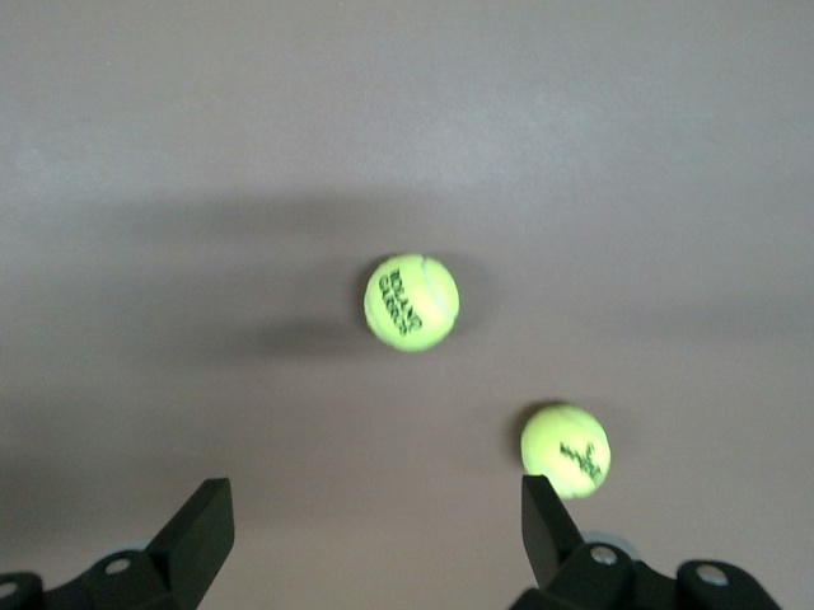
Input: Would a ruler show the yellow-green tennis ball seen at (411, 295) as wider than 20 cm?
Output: no
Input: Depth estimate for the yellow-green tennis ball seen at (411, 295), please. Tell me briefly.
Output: About 33.0 cm.
